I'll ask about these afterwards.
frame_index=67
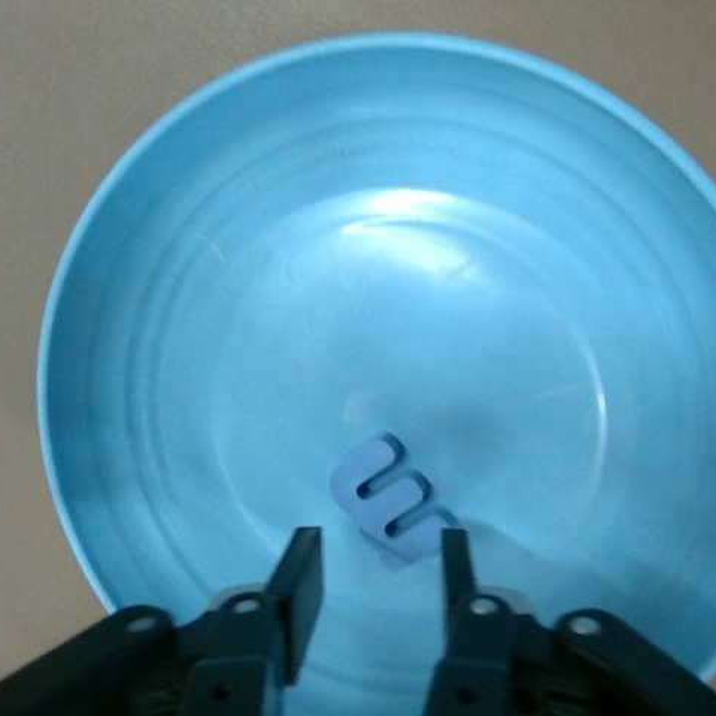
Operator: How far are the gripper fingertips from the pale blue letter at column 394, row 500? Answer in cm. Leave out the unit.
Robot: 2.3
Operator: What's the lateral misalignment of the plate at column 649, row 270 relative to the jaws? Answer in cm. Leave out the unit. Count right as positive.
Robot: 6.8
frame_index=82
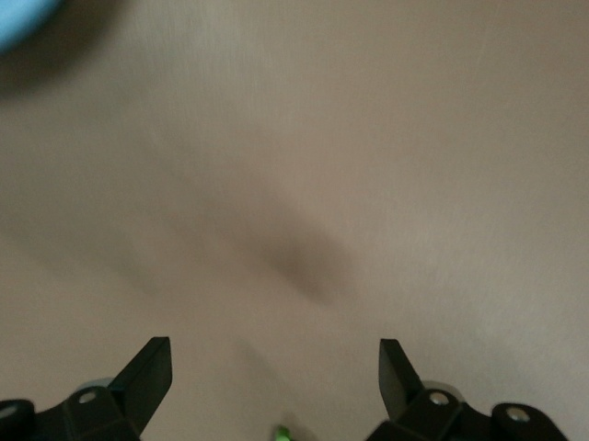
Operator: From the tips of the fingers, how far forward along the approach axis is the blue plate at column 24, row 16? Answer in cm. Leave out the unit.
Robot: 0.7
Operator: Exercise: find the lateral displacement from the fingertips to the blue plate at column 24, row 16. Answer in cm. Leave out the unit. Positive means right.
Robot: -11.1
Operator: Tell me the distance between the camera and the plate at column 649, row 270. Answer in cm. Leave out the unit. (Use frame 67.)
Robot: 14.0
